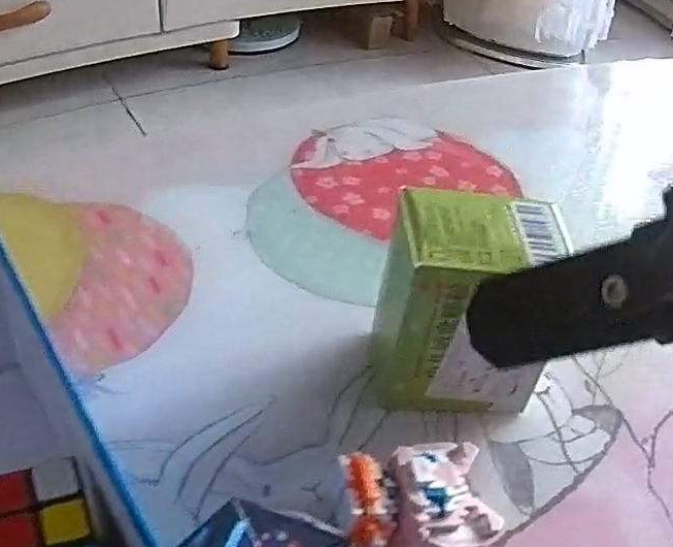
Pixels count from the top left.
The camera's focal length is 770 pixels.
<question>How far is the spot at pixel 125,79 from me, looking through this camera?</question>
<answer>~145.1 centimetres</answer>
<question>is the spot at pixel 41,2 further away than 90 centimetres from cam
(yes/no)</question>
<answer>yes</answer>
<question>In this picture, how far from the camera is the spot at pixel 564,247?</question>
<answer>~30.9 centimetres</answer>
